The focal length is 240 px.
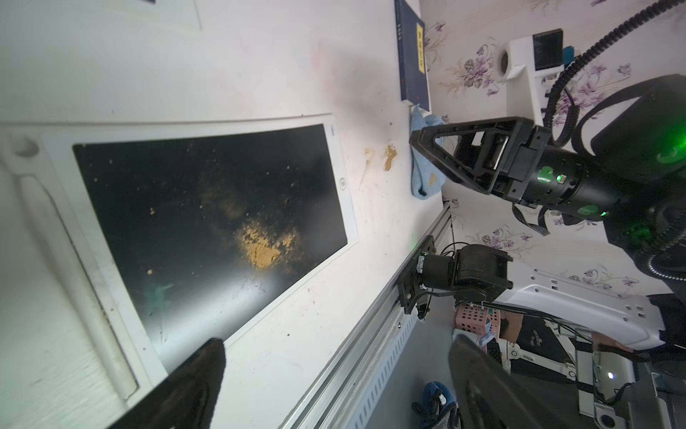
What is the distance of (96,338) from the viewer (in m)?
0.129

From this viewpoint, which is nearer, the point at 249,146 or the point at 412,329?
the point at 249,146

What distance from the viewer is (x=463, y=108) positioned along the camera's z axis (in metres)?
0.660

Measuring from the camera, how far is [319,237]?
0.269 meters

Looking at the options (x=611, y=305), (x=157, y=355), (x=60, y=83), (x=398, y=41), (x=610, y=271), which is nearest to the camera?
(x=60, y=83)

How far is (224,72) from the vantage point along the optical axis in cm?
18.9

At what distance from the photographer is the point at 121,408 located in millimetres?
136

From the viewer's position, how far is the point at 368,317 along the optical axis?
0.348 meters

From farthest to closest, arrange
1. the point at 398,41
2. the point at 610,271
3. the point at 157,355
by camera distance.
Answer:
1. the point at 610,271
2. the point at 398,41
3. the point at 157,355

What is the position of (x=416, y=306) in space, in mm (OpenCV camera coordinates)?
(159, 184, 496)

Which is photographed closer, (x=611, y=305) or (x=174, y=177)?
(x=174, y=177)

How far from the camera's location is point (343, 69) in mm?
316

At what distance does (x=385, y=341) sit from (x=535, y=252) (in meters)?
0.553

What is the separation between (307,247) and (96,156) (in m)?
0.171

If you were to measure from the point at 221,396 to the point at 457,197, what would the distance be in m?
0.737

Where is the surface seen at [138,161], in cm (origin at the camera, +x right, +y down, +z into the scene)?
(-12.0, -2.8, 14.4)

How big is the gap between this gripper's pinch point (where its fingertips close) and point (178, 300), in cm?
12.4

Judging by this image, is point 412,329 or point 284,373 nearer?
point 284,373

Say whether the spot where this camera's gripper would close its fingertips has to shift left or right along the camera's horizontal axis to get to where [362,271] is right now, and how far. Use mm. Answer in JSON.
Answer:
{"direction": "right", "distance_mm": 33}

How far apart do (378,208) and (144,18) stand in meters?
0.319

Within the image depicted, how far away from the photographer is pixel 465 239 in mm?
759

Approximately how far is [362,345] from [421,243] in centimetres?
27.1

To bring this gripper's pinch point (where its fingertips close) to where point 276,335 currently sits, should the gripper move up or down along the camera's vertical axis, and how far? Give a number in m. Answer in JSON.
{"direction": "down", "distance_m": 0.056}

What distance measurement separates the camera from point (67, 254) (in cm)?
12.1

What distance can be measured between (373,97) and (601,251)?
0.668 meters

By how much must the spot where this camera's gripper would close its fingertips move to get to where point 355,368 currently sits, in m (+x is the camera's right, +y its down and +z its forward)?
(0.022, 0.145, 0.226)

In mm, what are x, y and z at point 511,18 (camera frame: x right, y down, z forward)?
(400, -420, 557)
